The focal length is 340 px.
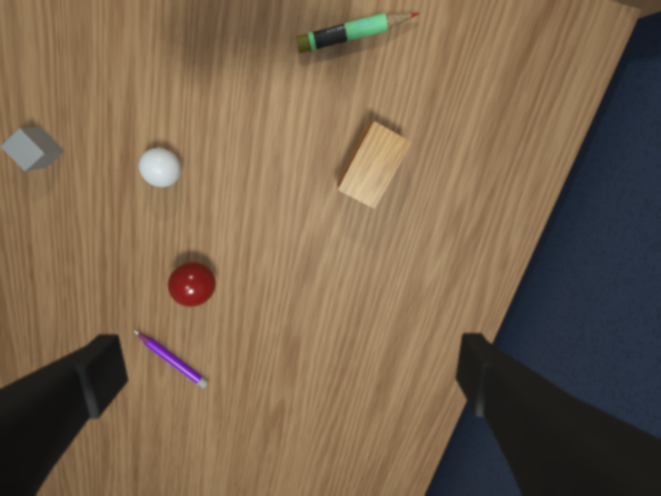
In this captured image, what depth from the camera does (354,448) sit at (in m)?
0.569

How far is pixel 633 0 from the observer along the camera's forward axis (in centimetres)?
94.2

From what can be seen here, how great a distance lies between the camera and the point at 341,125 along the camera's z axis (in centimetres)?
39.5

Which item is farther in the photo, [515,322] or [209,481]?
[209,481]

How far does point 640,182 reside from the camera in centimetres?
36.1

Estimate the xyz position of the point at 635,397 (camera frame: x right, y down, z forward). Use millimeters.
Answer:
(289, 141, 324)

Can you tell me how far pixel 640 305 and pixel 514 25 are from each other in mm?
314

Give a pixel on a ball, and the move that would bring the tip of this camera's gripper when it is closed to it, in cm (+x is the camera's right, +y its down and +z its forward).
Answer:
(159,167), offset (-17.2, -12.0, 26.3)

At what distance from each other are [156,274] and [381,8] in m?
0.414

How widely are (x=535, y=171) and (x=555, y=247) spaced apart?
0.118m

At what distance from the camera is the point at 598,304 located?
0.382 m

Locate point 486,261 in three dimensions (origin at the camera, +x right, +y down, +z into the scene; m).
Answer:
(0.207, 0.018, 0.456)

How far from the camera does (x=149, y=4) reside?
35.2cm

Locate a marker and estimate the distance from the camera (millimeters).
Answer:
[350, 31], 349 millimeters

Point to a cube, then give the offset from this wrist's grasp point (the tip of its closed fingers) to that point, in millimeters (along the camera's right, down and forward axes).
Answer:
[32,149], offset (-309, -140, 263)

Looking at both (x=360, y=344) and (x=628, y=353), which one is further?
(x=360, y=344)

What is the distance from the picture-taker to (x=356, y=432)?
55.6 centimetres

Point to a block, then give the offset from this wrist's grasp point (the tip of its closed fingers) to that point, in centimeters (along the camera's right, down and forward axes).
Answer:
(372,164), offset (5.7, -12.3, 26.3)

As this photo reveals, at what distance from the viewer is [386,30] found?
354 millimetres

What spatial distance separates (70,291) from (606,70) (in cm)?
71.0

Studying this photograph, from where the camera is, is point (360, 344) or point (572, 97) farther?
point (360, 344)
